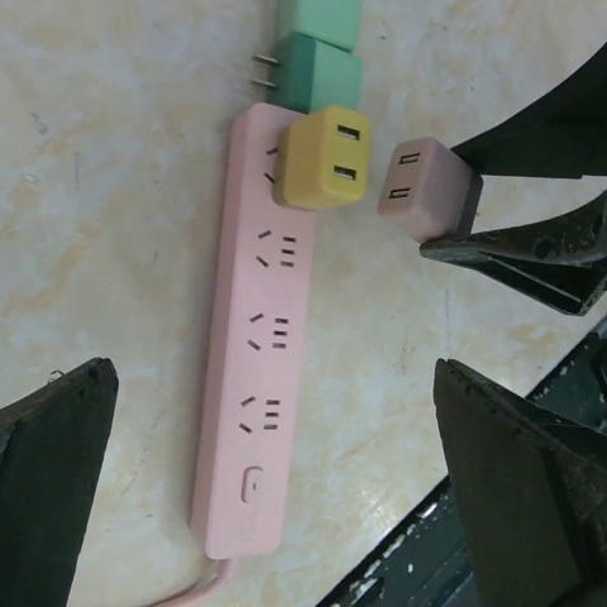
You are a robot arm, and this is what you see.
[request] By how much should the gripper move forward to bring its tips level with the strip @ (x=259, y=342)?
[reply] 82 mm
